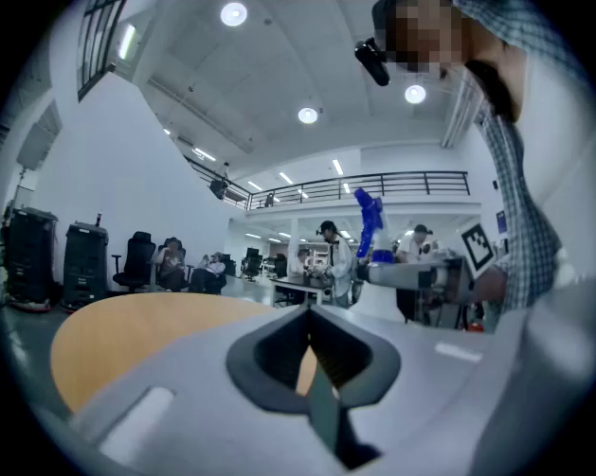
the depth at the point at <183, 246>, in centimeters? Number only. 217.6
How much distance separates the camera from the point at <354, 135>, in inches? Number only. 130.6
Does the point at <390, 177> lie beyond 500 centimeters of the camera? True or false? false
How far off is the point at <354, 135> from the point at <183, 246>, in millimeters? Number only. 4871
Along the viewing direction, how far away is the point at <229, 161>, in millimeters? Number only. 5273
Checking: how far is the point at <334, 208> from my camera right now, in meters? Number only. 3.482
